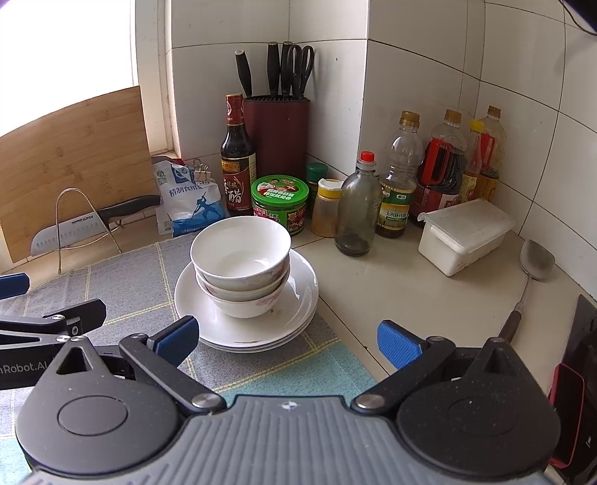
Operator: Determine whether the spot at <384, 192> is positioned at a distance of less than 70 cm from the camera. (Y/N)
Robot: Y.
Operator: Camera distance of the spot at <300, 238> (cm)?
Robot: 50.9
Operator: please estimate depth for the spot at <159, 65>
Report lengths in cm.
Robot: 46.5
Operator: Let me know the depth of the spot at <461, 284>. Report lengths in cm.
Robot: 41.5
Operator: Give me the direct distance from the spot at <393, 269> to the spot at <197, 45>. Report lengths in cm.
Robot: 56.6
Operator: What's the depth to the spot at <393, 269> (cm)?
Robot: 44.4
